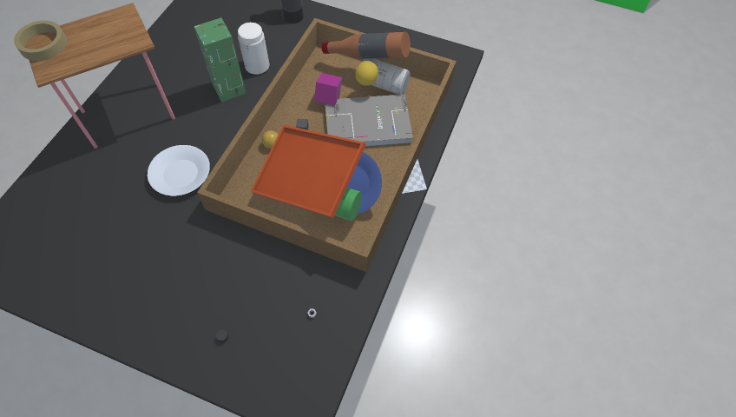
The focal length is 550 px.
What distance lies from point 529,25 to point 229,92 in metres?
1.774

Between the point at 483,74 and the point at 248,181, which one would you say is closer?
the point at 248,181

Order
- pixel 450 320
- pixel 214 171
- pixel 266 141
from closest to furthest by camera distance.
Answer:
pixel 214 171 → pixel 266 141 → pixel 450 320

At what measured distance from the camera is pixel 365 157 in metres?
1.211

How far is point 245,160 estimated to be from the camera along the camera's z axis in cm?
132.1

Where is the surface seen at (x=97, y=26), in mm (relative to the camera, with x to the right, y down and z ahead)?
(-594, -399, 1202)

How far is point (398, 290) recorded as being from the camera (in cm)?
193.9

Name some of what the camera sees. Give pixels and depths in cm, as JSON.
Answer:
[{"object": "tray", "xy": [308, 169], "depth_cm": 117.5}, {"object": "can", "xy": [391, 76], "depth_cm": 138.2}, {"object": "box", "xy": [220, 59], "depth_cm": 130.2}, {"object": "jar", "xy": [253, 48], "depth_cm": 138.1}]

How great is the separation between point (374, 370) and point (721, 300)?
126.1cm

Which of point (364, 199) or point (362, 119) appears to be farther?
point (362, 119)

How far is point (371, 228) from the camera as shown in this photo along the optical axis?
1.233 metres

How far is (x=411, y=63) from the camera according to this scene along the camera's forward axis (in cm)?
145.2

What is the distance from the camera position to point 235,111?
140.0cm

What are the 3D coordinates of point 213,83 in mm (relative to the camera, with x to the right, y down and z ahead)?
(-403, -324, 1422)

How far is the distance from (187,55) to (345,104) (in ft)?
1.565

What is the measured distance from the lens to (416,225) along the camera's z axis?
6.799ft

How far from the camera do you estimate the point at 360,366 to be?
1.803 metres

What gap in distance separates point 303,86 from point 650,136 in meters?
1.613
